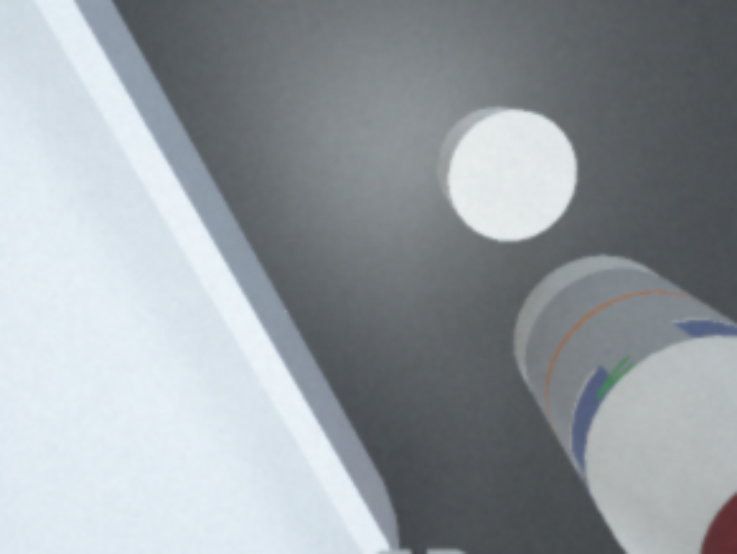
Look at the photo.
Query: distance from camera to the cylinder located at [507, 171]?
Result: 0.178 m.
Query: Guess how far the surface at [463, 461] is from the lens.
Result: 0.221 m.
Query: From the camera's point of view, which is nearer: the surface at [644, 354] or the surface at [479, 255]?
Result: The surface at [644, 354].
